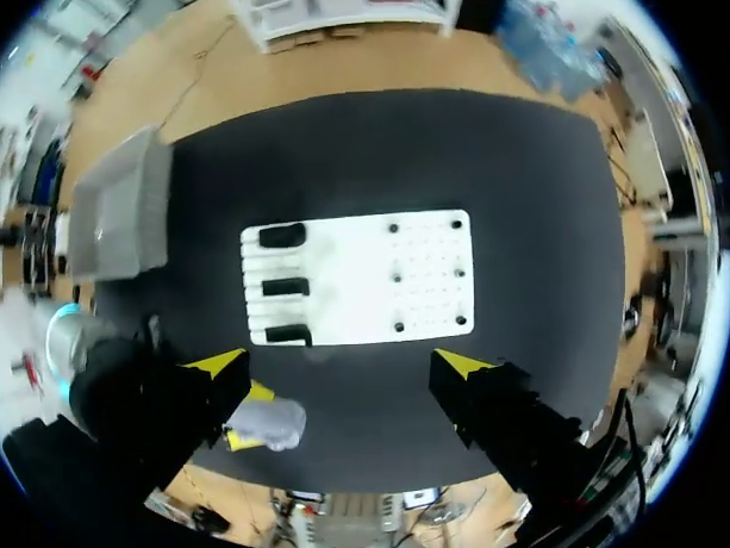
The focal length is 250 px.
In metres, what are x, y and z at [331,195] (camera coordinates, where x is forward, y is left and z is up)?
(0.309, 0.042, 0.099)

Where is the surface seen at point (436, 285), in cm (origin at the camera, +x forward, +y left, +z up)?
(30.3, -8.8, -1.4)

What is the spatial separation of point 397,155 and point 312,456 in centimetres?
47.6

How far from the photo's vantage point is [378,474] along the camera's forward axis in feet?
1.079

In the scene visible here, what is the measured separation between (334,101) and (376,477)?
606 millimetres

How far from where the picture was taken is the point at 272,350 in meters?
0.320

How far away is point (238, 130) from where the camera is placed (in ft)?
1.016

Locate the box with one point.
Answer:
(120, 216)

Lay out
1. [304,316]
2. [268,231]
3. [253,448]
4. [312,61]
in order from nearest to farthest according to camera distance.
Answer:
[268,231]
[304,316]
[253,448]
[312,61]

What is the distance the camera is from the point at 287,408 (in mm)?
131

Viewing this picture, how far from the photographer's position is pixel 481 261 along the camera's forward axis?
1.000 feet

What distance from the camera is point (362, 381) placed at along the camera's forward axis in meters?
0.319

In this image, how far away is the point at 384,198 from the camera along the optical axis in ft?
1.005

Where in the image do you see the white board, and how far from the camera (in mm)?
(365, 287), 306 mm

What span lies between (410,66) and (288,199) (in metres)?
1.294

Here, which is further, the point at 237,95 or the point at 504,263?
the point at 237,95

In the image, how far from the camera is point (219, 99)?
1.059 metres

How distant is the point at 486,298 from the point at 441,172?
0.578 feet

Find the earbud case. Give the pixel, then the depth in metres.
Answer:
[272, 425], 0.119 metres

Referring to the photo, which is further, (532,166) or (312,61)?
(312,61)
